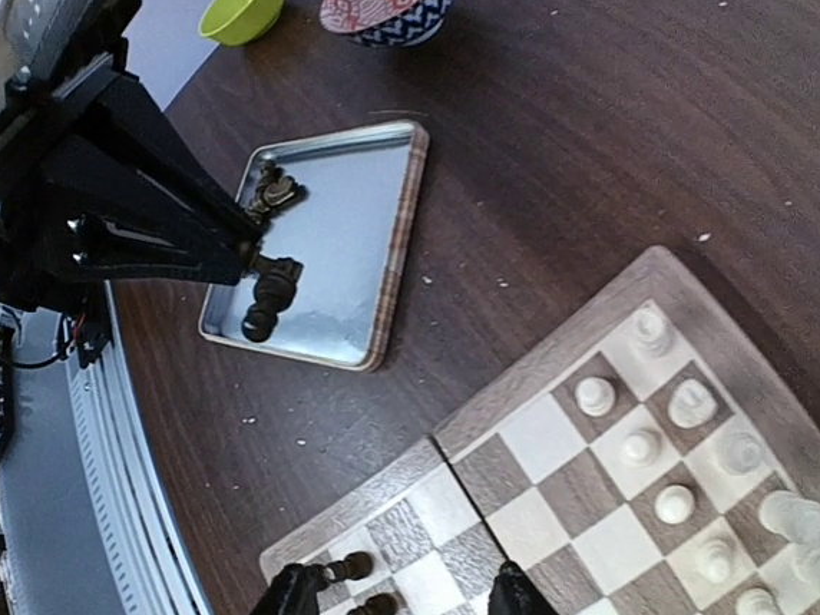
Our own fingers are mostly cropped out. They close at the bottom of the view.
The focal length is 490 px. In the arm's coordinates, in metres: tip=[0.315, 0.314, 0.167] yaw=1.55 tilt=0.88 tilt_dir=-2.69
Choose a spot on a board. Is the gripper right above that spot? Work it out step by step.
Board: at (539, 478)
Where the gripper would land: (539, 530)
Offset right in the image: about 0.002 m
Offset up in the image: about 0.024 m
Image right, in the arm's axes = (cos(yaw), sin(yaw)) = (cos(1.55), sin(1.55)) = (0.021, 1.000)
Image up, in the arm's axes = (-sin(yaw), cos(yaw)) = (-1.000, 0.021)
Move = offset right * image right + offset up * image up = 0.002 * (0.021, 1.000) + 0.024 * (-1.000, 0.021) = (-0.024, 0.003) m
New position = tip + move = (0.315, 0.314) + (-0.024, 0.003) = (0.291, 0.317) m
Length of the move = sqrt((-0.024)^2 + 0.003^2) = 0.024 m
Lined up (within 0.02 m)? 0.024 >= 0.02, so no
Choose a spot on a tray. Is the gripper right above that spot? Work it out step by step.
Tray: at (349, 231)
Where the gripper would land: (539, 530)
Offset right in the image: about -0.116 m
Offset up in the image: about 0.192 m
Image right, in the arm's axes = (cos(yaw), sin(yaw)) = (cos(1.55), sin(1.55)) = (0.021, 1.000)
Image up, in the arm's axes = (-sin(yaw), cos(yaw)) = (-1.000, 0.021)
Move = offset right * image right + offset up * image up = -0.116 * (0.021, 1.000) + 0.192 * (-1.000, 0.021) = (-0.194, -0.112) m
New position = tip + move = (0.315, 0.314) + (-0.194, -0.112) = (0.121, 0.202) m
Length of the move = sqrt((-0.194)^2 + (-0.112)^2) = 0.224 m
Lined up (within 0.02 m)? 0.224 >= 0.02, so no
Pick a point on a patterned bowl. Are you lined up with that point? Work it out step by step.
Patterned bowl: at (380, 27)
Where the gripper would land: (539, 530)
Offset right in the image: about -0.057 m
Offset up in the image: about 0.314 m
Image right, in the arm's axes = (cos(yaw), sin(yaw)) = (cos(1.55), sin(1.55)) = (0.021, 1.000)
Image up, in the arm's axes = (-sin(yaw), cos(yaw)) = (-1.000, 0.021)
Move = offset right * image right + offset up * image up = -0.057 * (0.021, 1.000) + 0.314 * (-1.000, 0.021) = (-0.315, -0.050) m
New position = tip + move = (0.315, 0.314) + (-0.315, -0.050) = (0.000, 0.264) m
Length of the move = sqrt((-0.315)^2 + (-0.050)^2) = 0.319 m
Lined up (within 0.02 m)? 0.319 >= 0.02, so no
